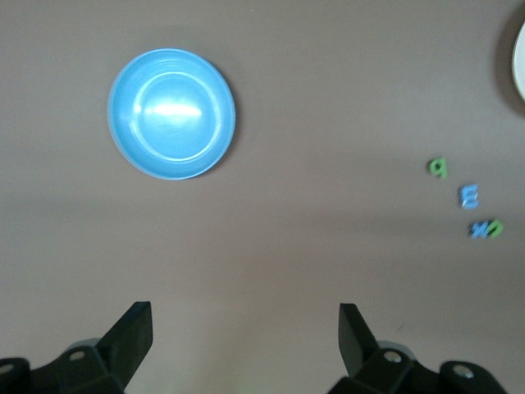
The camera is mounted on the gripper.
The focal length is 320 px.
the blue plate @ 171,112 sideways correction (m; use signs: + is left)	0.14
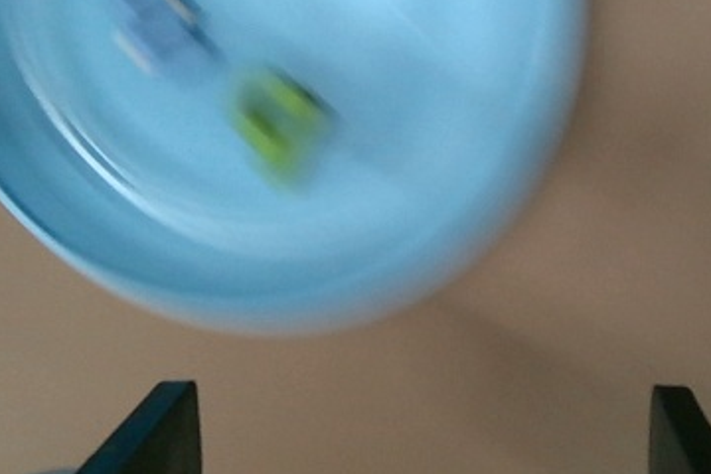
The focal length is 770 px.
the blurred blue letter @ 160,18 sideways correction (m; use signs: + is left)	0.09
